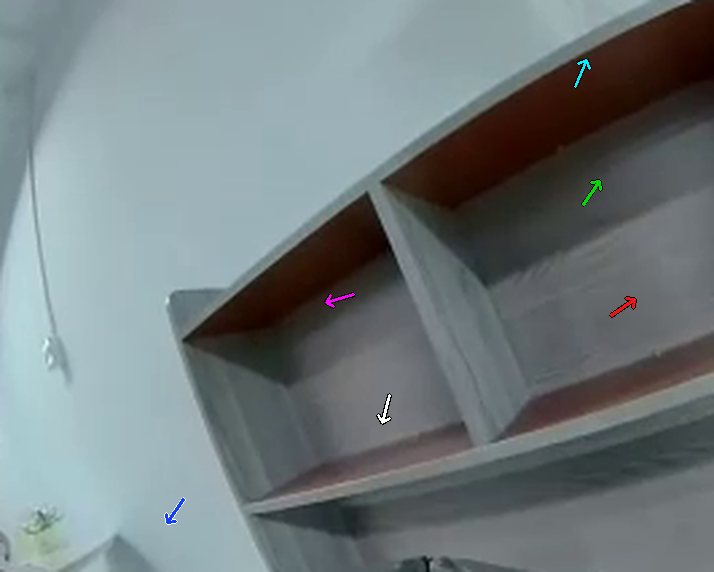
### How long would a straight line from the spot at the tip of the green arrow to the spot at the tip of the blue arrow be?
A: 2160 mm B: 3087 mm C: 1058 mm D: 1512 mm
C

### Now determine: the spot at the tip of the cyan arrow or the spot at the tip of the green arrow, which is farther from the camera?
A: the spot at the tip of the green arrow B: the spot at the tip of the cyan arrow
A

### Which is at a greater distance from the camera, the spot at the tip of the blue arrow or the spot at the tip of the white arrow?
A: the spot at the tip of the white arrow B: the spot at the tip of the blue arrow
B

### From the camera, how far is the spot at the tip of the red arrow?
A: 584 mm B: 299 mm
B

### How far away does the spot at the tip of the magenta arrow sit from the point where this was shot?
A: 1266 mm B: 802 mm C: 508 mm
C

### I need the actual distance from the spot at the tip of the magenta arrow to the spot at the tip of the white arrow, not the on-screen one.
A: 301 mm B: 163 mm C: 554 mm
B

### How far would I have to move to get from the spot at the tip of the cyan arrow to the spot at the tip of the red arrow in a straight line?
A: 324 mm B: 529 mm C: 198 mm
C

